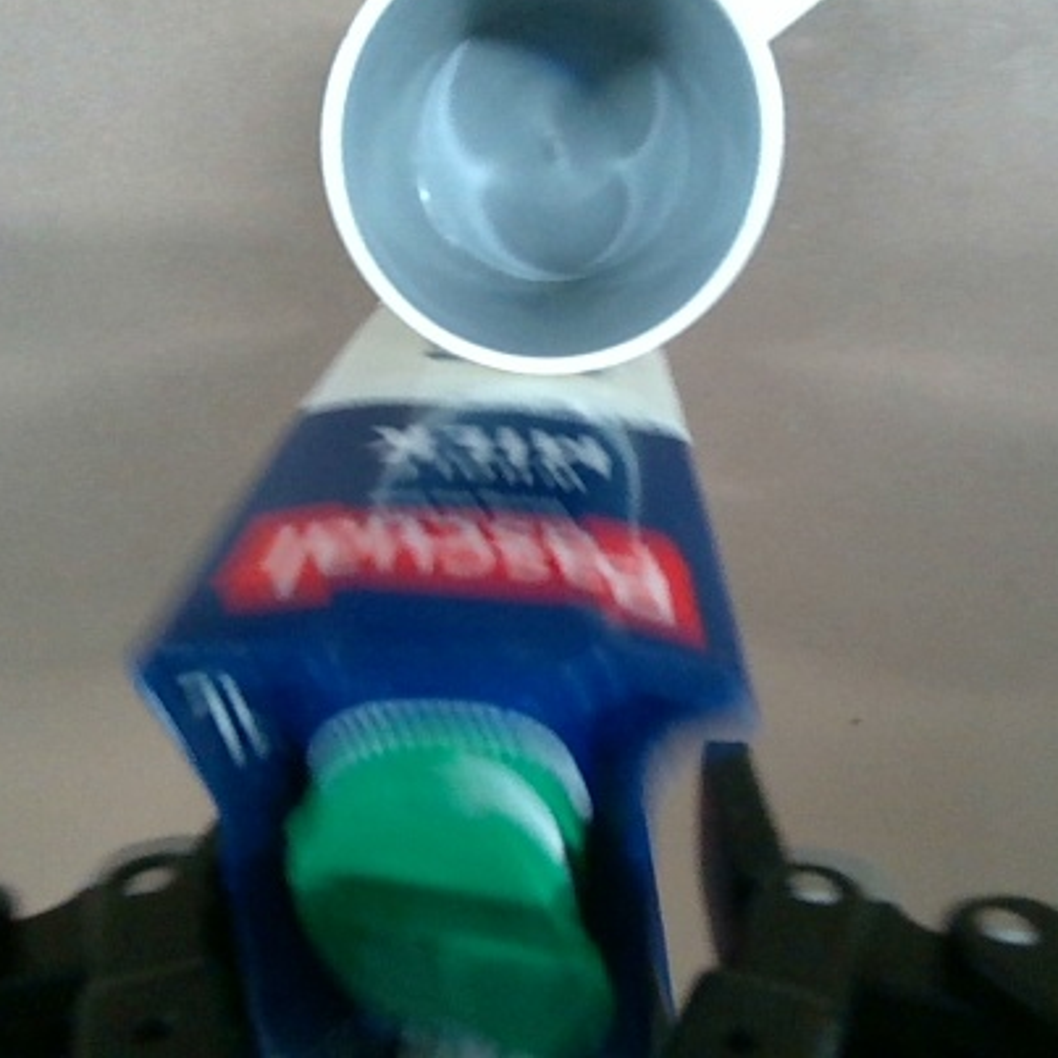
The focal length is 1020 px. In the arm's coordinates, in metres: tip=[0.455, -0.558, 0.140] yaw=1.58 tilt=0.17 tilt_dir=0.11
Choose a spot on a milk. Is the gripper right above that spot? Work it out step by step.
Milk: at (473, 589)
Where the gripper would land: (529, 532)
Gap right in the picture: about -0.001 m
Gap up in the picture: about 0.054 m, ignoring height (the point only appears below the landing spot because of the viewpoint)
Picture right, in the arm's axes = (cos(yaw), sin(yaw)) = (cos(1.58), sin(1.58)) = (-0.009, 1.000)
Picture up, in the arm's axes = (-sin(yaw), cos(yaw)) = (-1.000, -0.009)
Move = gap right * picture right + gap up * picture up = -0.001 * (-0.009, 1.000) + 0.054 * (-1.000, -0.009) = (-0.054, -0.001) m
Target = tip + move = (0.455, -0.558) + (-0.054, -0.001) = (0.401, -0.559) m
Distance to move = sqrt((-0.054)^2 + (-0.001)^2) = 0.054 m
Lined up (within 0.02 m)? 0.054 >= 0.02, so no
